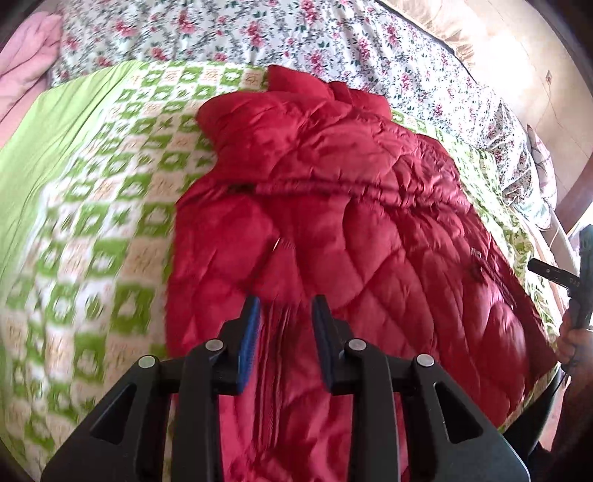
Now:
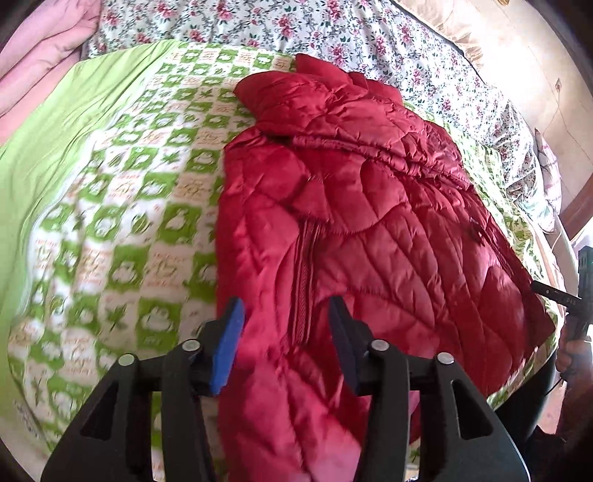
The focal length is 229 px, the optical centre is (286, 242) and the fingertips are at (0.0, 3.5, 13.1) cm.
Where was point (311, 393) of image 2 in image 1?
out of view
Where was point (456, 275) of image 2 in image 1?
[454, 331]
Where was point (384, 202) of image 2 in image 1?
[371, 258]
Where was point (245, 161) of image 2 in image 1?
[197, 227]
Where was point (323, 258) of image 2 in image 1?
[293, 353]
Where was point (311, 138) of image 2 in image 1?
[279, 184]
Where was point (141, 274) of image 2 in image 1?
[102, 367]
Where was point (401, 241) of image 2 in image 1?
[392, 307]
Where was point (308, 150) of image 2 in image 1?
[276, 199]
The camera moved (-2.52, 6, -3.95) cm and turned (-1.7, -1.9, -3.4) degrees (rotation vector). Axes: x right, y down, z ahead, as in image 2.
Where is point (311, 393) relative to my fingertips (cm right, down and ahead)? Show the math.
Same point in image 1: out of view, so can't triangulate
Depth ≈ 11.7 cm
Right of the camera ≈ 1.6 cm
Down from the camera ≈ 9.2 cm
Offset = (right, down, depth) - fingertips = (1.6, 9.2, 11.7) - (0.0, 3.5, 13.1) = (1.6, 5.7, -1.4) cm
Would the fingertips close on that exact spot? no
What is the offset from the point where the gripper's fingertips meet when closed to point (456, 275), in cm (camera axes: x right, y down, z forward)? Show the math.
Same point in image 1: (454, 331)
Lens distortion: too large to triangulate
Depth ≈ 21.6 cm
Right of the camera ≈ 20.4 cm
Down from the camera ≈ 3.9 cm
Offset = (right, down, depth) - fingertips = (20.4, 3.9, 21.6) - (0.0, 3.5, 13.1) = (20.4, 0.4, 8.5) cm
Would the fingertips close on that exact spot? no
